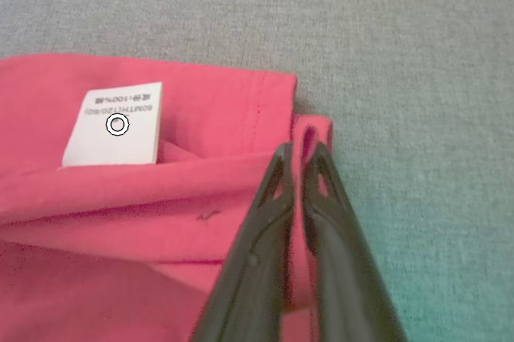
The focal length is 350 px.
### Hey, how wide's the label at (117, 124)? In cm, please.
Looks like 2.8cm.

